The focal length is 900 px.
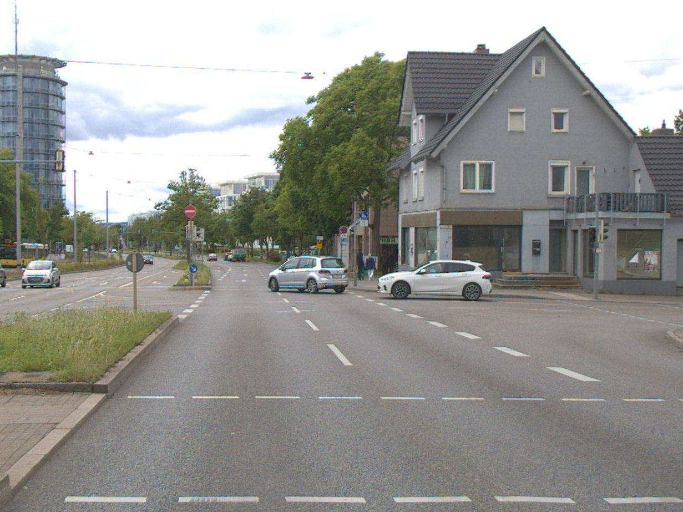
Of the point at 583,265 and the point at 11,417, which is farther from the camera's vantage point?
the point at 583,265

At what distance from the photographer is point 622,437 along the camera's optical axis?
26.7ft

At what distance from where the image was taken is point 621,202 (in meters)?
40.9

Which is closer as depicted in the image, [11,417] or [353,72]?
[11,417]

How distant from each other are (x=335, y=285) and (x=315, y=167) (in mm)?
22983

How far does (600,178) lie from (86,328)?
118ft

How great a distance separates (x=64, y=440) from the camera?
7.09m

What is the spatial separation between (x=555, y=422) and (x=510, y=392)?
193 centimetres

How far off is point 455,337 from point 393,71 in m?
45.6

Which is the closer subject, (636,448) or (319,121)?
(636,448)

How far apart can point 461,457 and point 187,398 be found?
3735 mm

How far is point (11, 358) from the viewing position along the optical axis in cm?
1089

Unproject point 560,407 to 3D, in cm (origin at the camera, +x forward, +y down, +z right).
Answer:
(968, 153, 231)

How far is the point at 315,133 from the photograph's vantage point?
61136mm

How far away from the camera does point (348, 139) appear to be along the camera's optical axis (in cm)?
6113

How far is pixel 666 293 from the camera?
41.3m

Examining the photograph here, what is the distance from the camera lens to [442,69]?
48.9 meters

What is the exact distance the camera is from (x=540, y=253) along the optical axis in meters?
44.8

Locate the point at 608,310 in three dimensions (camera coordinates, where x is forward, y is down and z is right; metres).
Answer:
(31.40, 1.76, 9.09)

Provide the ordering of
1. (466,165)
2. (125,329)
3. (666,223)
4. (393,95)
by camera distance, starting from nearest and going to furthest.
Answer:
(125,329) < (666,223) < (466,165) < (393,95)

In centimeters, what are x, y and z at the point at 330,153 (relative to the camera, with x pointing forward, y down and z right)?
(6026, -653, -72)

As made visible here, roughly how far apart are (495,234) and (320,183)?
19.0m

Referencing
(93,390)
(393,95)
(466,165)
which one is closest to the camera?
(93,390)
